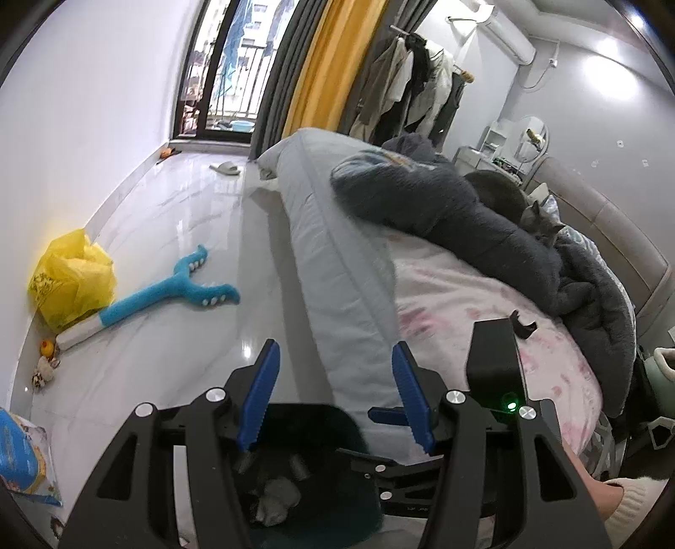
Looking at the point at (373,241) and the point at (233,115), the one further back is the point at (233,115).
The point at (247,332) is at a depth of 0.709 m.
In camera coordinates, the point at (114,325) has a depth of 0.539 m.
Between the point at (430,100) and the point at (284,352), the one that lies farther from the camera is the point at (430,100).
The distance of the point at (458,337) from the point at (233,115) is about 3.313 m.
